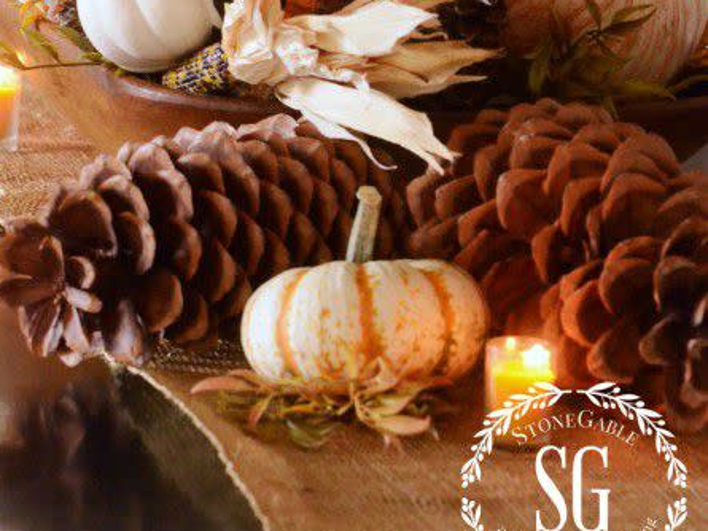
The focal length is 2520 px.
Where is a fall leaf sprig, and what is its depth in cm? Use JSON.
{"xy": [325, 407], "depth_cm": 86.0}
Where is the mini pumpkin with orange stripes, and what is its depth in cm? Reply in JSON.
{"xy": [366, 317], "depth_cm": 86.3}
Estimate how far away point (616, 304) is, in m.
0.860
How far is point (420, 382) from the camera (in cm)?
87.2
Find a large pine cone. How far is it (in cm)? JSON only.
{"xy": [183, 236], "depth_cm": 90.0}
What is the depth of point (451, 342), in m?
0.875
